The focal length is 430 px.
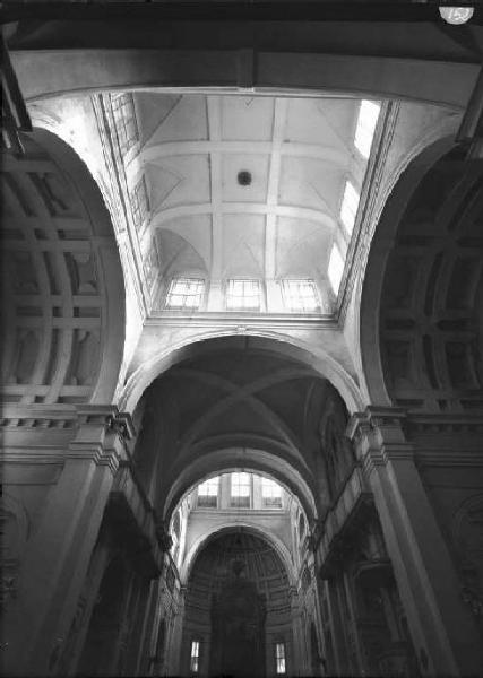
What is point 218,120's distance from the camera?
14312mm

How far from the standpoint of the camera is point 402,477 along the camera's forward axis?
9.88 metres

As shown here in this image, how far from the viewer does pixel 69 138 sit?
29.7 ft

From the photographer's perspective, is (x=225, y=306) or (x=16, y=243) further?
(x=225, y=306)

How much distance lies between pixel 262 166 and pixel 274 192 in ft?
3.37

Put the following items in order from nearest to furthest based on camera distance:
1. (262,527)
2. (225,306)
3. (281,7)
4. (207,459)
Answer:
1. (281,7)
2. (225,306)
3. (207,459)
4. (262,527)

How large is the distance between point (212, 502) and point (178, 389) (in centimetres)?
1798

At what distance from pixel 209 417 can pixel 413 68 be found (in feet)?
48.2

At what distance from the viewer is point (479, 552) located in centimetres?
918

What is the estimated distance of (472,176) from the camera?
33.3 feet

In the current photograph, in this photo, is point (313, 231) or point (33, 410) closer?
point (33, 410)

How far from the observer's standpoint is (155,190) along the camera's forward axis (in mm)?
15508

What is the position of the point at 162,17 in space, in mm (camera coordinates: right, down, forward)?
(-1154, -4692, 6242)

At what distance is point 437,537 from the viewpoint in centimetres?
887

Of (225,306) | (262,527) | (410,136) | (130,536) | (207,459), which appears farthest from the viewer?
(262,527)

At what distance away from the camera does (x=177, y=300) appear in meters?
16.9

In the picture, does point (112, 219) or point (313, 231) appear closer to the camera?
point (112, 219)

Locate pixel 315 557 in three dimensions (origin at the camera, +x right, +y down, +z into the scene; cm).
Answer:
(315, 937, 1833)

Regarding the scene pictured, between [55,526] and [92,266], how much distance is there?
6858mm

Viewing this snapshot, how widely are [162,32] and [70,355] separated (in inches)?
349

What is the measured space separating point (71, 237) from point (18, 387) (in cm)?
448

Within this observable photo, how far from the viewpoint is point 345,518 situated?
43.6 ft

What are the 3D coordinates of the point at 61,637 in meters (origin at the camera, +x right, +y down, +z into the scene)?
(-3.36, 5.59, 8.00)
